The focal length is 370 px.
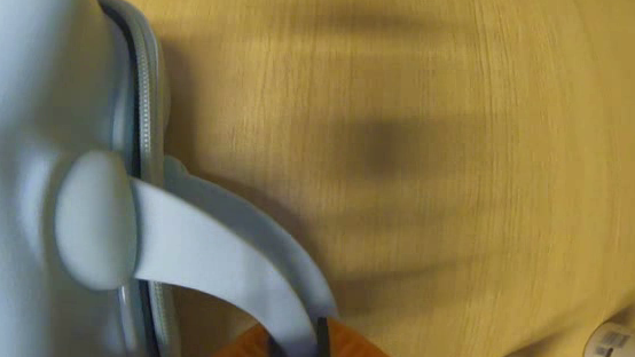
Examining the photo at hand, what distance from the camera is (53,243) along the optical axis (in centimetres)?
7.0

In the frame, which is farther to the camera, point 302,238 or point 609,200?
point 609,200

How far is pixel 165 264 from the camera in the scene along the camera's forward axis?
9.4 centimetres

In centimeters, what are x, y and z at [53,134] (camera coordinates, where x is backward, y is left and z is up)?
(-7.1, 6.3, 1.2)

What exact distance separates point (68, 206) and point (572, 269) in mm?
279

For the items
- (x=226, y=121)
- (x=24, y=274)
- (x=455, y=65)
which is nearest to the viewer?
(x=24, y=274)

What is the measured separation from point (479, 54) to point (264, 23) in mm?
133

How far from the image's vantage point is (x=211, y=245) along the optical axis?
0.323 ft

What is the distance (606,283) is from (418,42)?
0.25 m

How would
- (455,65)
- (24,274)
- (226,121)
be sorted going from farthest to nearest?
(455,65)
(226,121)
(24,274)

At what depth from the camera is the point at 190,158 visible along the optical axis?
0.559 feet

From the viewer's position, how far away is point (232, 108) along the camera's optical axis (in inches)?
6.90

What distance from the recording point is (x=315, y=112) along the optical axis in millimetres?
182

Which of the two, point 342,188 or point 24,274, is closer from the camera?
point 24,274

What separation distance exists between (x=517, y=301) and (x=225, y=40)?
0.24 metres

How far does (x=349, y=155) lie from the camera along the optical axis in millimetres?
183

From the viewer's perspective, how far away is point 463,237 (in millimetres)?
190

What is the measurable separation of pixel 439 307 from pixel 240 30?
0.20 metres

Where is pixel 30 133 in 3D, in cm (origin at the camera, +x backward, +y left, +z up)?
(-6.4, 6.5, 1.2)

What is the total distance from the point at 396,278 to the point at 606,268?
0.19 meters

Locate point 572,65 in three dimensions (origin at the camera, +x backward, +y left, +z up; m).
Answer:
(-0.220, -0.196, 0.098)

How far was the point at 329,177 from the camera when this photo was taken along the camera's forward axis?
180 mm

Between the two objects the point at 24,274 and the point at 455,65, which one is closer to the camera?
the point at 24,274
